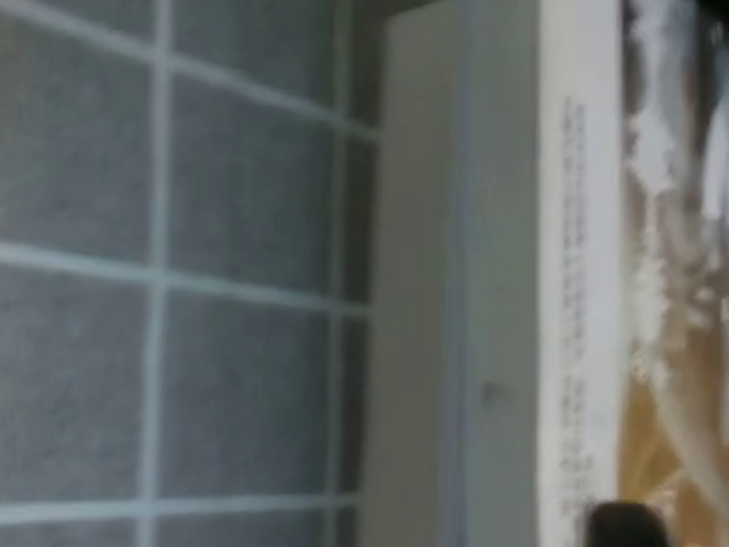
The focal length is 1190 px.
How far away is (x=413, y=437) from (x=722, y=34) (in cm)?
11.7

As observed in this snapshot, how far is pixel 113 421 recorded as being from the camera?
20.8cm

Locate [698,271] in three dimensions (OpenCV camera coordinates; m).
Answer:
(0.071, 0.000, 0.253)

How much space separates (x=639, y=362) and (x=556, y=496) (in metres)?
0.035

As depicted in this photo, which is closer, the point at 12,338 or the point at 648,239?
the point at 12,338

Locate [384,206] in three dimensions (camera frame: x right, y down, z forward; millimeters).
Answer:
(4, -15, 260)

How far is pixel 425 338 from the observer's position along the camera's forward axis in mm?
250

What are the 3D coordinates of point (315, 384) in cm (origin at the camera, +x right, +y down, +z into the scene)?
(-1.0, 2.3, 24.3)

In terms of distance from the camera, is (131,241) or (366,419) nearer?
(131,241)

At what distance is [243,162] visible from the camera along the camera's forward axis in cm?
23.7

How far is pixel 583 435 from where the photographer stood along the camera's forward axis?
0.710ft

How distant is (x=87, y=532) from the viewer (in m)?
0.200

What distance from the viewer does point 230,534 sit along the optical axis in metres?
0.223

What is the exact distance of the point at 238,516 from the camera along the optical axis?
0.226m

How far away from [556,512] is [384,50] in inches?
4.44

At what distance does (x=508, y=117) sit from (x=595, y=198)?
2.3 centimetres

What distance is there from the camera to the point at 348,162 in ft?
0.841

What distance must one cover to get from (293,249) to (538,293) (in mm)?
61

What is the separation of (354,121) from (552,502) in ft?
0.313

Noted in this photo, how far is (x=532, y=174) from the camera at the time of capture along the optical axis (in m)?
0.210
